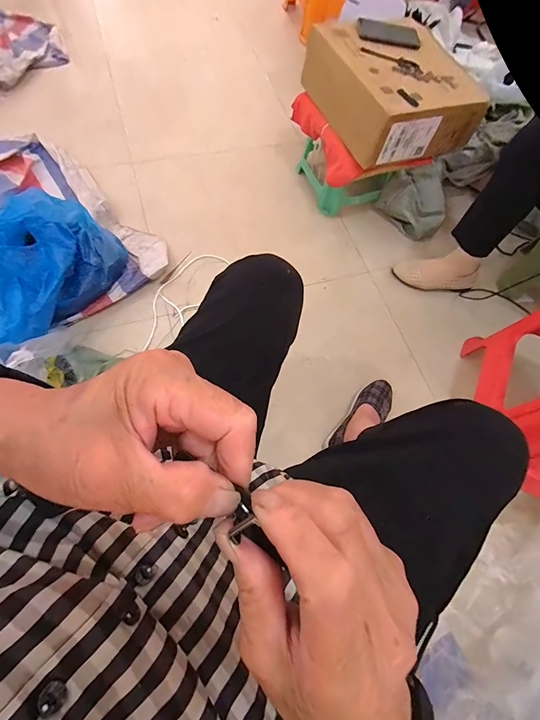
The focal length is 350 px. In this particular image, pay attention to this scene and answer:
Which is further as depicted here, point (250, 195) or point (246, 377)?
point (250, 195)

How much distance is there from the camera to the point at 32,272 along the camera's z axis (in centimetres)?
75.5

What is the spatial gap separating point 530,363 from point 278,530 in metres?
1.134

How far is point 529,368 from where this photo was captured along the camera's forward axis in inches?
38.81

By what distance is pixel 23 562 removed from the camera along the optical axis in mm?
181

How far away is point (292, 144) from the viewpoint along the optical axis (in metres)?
1.200

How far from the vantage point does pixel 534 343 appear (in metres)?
0.985

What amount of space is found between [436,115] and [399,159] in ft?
0.380

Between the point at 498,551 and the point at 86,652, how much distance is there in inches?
32.89

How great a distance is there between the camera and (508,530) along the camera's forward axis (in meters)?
0.730

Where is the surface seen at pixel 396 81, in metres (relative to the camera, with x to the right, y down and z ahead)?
(0.304, -0.668, 0.836)

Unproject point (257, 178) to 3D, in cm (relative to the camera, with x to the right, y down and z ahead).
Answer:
(-4.0, -56.5, 108.1)

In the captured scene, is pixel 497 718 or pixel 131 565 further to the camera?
pixel 497 718

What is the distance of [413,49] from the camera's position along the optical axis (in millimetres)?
913

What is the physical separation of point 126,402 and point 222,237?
0.989 meters

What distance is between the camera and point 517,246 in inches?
45.01

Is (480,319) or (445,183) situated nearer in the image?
(480,319)

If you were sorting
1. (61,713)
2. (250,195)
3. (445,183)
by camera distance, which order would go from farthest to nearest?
(445,183) > (250,195) > (61,713)

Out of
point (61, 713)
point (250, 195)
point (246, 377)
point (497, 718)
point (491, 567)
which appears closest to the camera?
point (61, 713)

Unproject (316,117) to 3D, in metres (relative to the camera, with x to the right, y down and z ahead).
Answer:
(0.132, -0.687, 0.987)

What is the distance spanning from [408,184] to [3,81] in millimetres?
1476

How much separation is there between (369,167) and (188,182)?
53.8 centimetres

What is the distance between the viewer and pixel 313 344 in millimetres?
907
